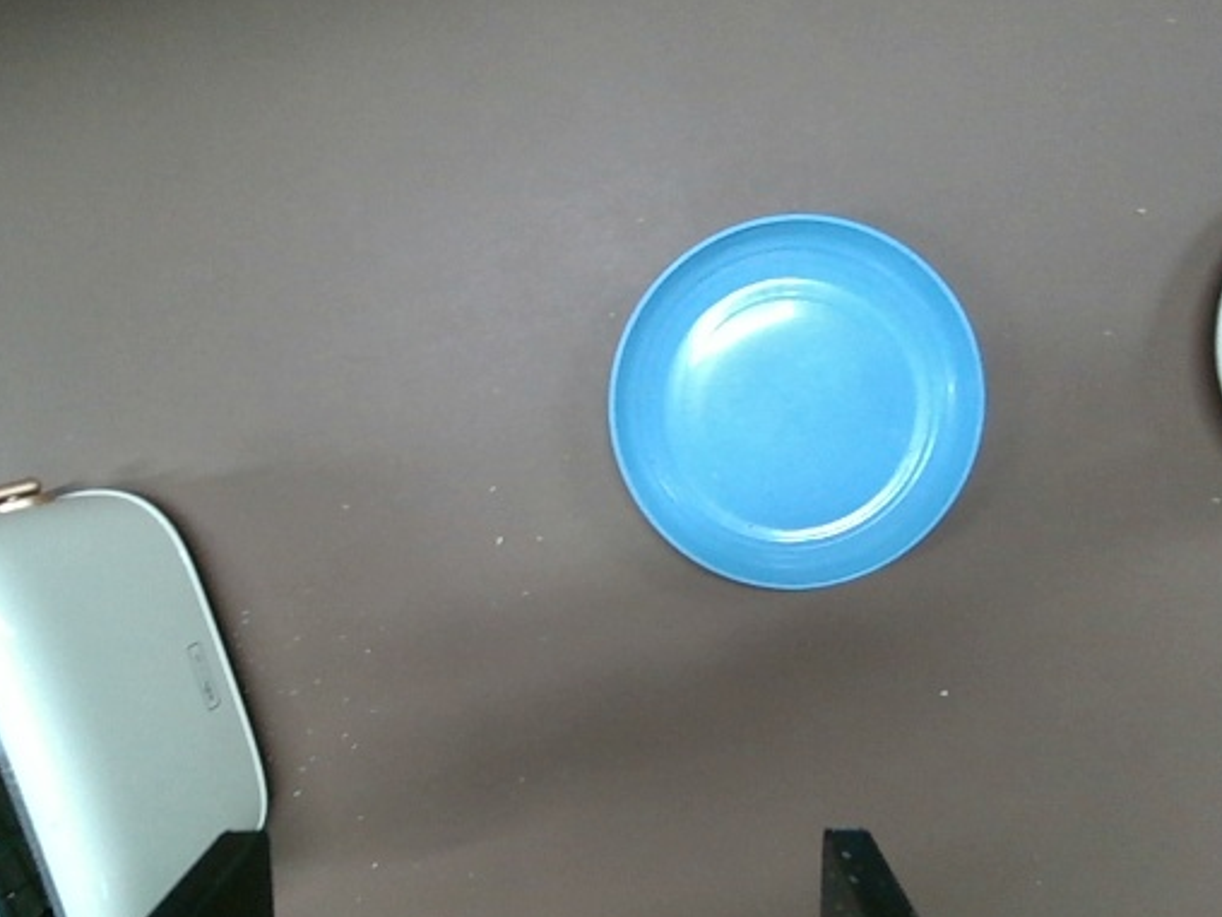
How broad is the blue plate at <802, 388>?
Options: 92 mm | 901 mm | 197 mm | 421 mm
197 mm
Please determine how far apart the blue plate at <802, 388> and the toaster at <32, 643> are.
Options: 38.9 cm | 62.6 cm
38.9 cm
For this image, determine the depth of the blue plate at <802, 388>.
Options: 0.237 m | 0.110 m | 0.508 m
0.508 m
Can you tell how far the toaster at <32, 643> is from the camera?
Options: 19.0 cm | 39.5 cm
39.5 cm
